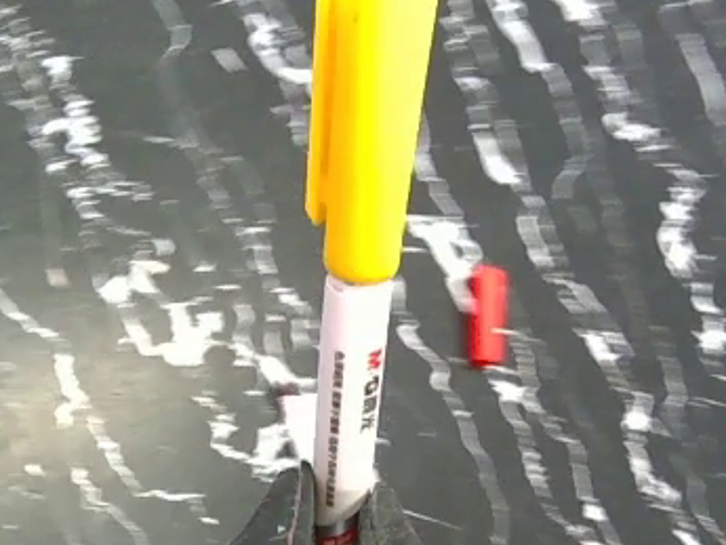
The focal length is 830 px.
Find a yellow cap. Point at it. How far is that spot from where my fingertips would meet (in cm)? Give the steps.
Where the fingertips would meet: at (337, 497), depth: about 14.9 cm
Yellow cap: at (377, 9), depth: about 9.6 cm
Ahead = object depth - fingertip depth = 9.6 - 14.9 = -5.3 cm
Right of the fingertips: about 0.5 cm
Down from the fingertips: about -6.3 cm
Straight-line distance = sqrt(ahead^2 + right^2 + down^2) = sqrt((-5.3)^2 + 0.5^2 + (-6.3)^2) = 8.2 cm
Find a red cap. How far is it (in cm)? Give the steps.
Location: (491, 280)
Opposite edges: (486, 365), (489, 266)
Size in the image = sqrt((489 - 486)^2 + (365 - 266)^2) = 99 px
Real size: about 4.3 cm
Distance from the camera = focal length * real size / size in the image = 830 * 4.3 / 99 = 36.1 cm
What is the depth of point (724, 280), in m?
0.459
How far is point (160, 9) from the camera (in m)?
0.310
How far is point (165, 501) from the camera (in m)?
0.271
